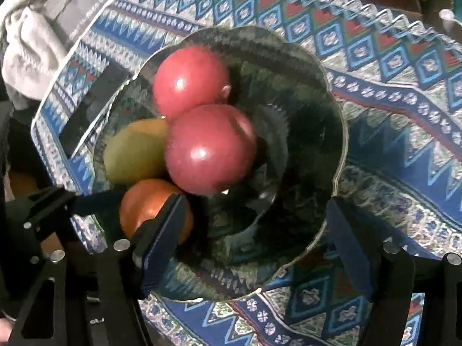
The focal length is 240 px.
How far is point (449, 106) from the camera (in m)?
0.151
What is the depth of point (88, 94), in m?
0.314
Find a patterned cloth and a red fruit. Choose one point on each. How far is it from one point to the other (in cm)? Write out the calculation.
Patterned cloth: pixel (452, 155), depth ≈ 14.5 cm
Red fruit: pixel (211, 141), depth ≈ 15.5 cm
Difference in the image plane ≈ 19.0 cm
Depth difference = 15.5 − 14.5 = 1.0 cm
Straight-line distance = √(difference in the image plane² + depth difference²) = √(19.0² + 1.0²) = 19.0 cm
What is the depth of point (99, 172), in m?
0.209
